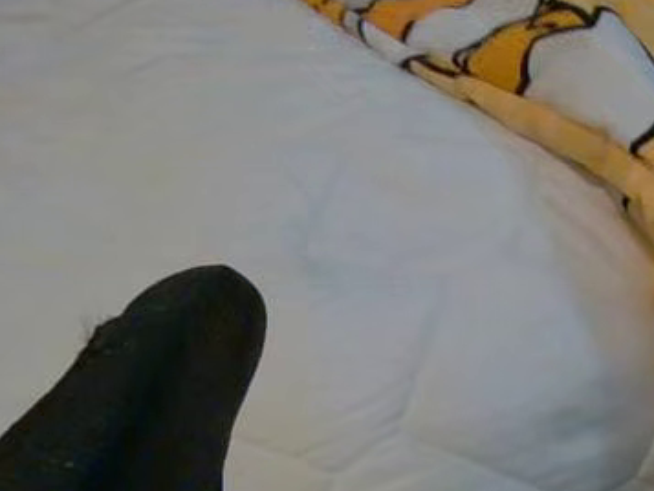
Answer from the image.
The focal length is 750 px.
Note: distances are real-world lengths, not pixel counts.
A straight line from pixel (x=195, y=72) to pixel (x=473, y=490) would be 15.3 inches long.
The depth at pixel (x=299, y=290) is 15.5 inches.
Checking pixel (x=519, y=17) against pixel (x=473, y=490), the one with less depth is pixel (x=473, y=490).
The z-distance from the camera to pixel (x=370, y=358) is 14.0 inches.
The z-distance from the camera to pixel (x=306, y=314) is 15.1 inches.
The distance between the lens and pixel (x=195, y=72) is 22.9 inches.
